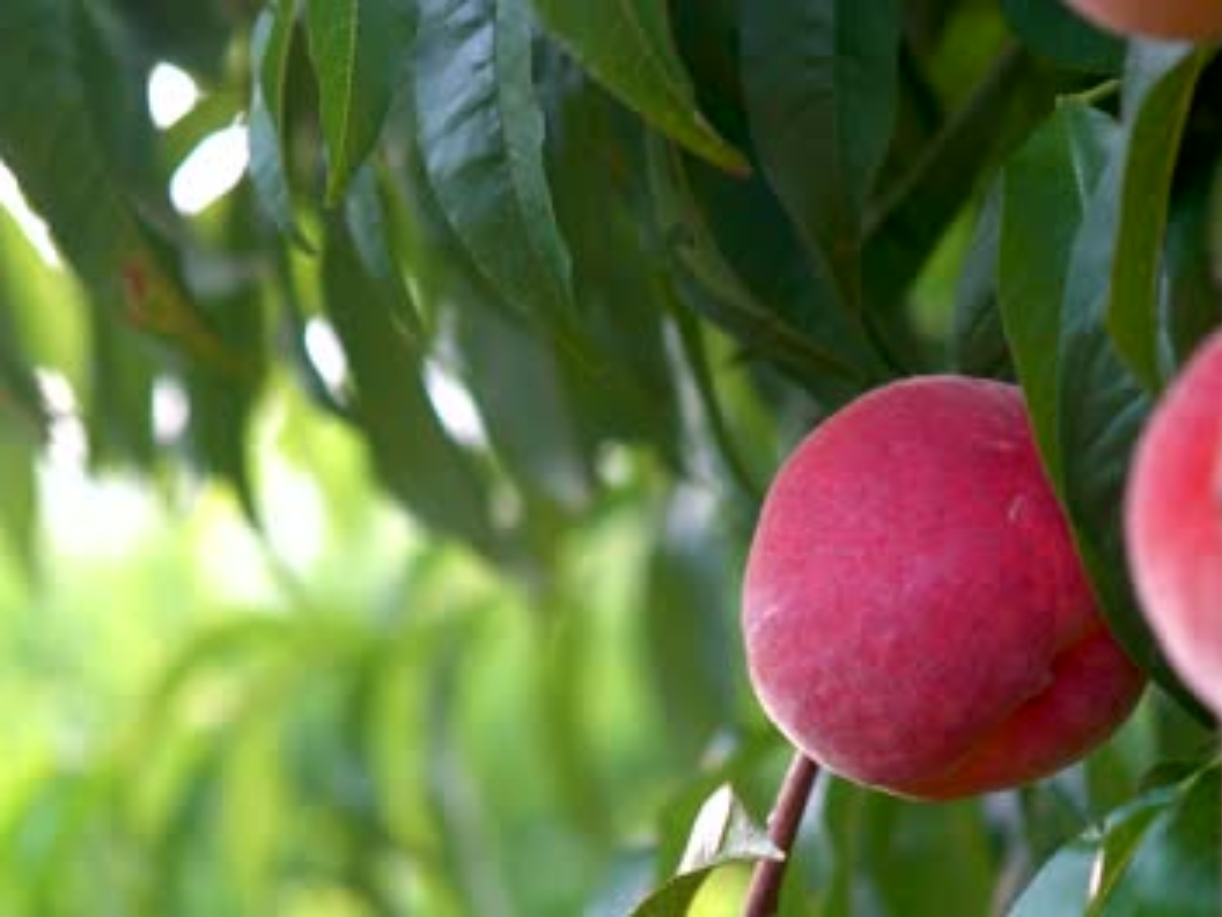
[request] Checking: how far is the green leaf at column 1077, row 345 from the spot at column 859, row 19?
[reply] 14.3 cm
[request] From the camera, how far is the green leaf at column 1077, row 345?
[reply] 77.8 cm
[request] If you stretched a string from the spot at column 1126, row 415 straight to the spot at column 407, row 15, how long would it be?
[reply] 16.4 cm
[request] What depth does the camera see the spot at column 1126, row 415 at?
[reply] 78.4 cm
[request] Need depth of the spot at column 1032, row 720 from the camera.
[reply] 83.9 cm
[request] please estimate depth for the spot at column 859, row 19
[reply] 89.7 cm
[request] What's the camera depth reading for the spot at column 407, row 15?
[reply] 83.7 cm
